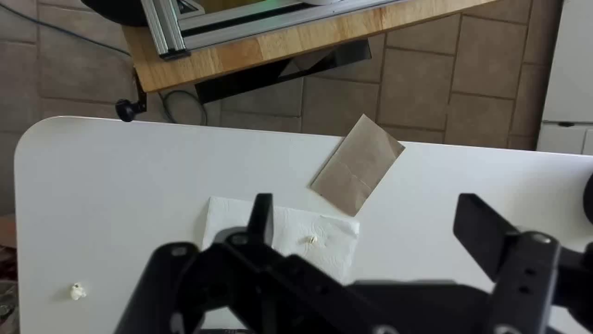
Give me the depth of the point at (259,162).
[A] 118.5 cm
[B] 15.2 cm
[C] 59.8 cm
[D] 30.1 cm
C
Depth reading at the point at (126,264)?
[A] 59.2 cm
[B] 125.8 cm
A
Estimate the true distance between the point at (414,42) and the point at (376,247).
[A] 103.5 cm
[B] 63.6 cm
A
